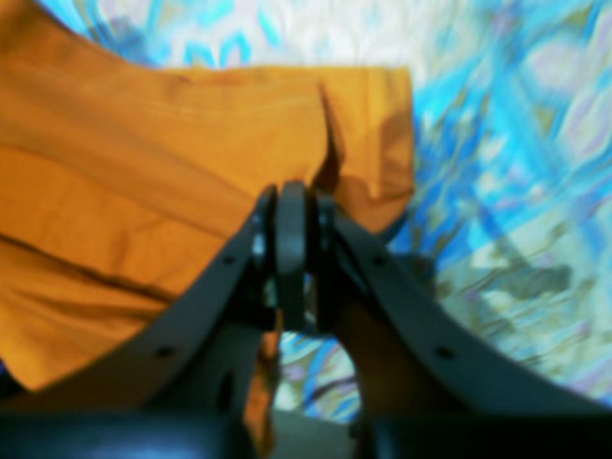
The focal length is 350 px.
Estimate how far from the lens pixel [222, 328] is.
2.6 inches.
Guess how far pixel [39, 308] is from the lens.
6.4 inches.
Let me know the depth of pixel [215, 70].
6.7 inches.
